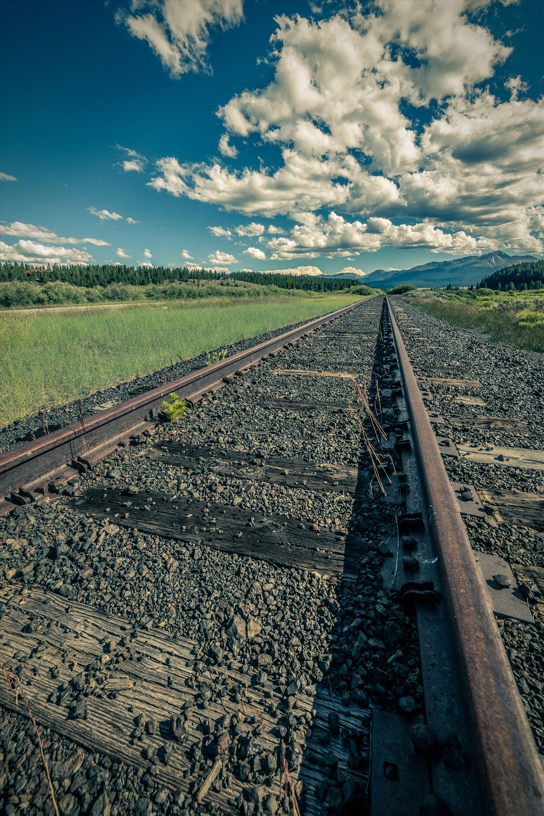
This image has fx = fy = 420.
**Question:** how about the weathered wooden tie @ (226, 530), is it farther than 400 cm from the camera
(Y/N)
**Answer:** N

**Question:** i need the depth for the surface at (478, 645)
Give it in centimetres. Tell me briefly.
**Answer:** The surface at (478, 645) is at a depth of 156.5 cm.

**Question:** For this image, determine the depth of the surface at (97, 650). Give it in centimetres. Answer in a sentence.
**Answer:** The surface at (97, 650) has a depth from the camera of 159.5 cm.

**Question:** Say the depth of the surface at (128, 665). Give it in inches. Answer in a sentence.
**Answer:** The camera is separated from the surface at (128, 665) by 62.6 in.

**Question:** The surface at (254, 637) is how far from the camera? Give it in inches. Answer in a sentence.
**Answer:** Along the camera's viewing axis, the surface at (254, 637) is 62.9 in out.

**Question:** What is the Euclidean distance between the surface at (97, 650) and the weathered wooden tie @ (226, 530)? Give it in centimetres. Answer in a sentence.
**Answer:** The vector from the surface at (97, 650) to the weathered wooden tie @ (226, 530) has a length of 65.8 cm.

